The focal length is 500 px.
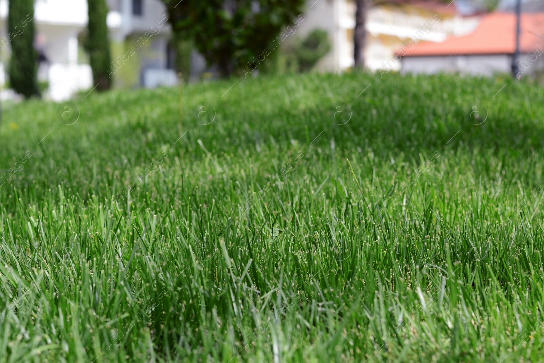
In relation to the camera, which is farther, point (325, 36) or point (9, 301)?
point (325, 36)

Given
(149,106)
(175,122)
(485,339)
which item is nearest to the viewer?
(485,339)

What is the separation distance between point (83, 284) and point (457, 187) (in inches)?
73.3

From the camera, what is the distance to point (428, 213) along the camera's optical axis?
2.10 m

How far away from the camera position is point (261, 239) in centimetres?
185

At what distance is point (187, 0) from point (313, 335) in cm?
724

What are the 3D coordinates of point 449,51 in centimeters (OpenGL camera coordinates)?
(1316, 966, -3684)

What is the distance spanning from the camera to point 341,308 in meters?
1.39

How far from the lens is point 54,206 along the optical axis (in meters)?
2.37

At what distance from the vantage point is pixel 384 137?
368cm

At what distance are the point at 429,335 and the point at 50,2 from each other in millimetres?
25996

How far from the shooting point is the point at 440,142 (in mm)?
3600

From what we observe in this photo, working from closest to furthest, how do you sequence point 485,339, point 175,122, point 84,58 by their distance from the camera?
point 485,339, point 175,122, point 84,58

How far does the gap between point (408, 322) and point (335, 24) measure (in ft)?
125

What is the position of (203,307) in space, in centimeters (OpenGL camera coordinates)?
(-19, -35, -139)

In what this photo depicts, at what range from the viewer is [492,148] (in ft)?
10.9

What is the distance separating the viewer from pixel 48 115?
727 centimetres

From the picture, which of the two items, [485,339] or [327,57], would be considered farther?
[327,57]

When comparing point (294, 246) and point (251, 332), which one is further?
point (294, 246)

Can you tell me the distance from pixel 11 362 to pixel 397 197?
1744 mm

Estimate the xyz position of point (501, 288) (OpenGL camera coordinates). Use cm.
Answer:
(74, -34, -159)

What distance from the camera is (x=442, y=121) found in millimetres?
3941

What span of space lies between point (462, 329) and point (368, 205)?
2.68 feet
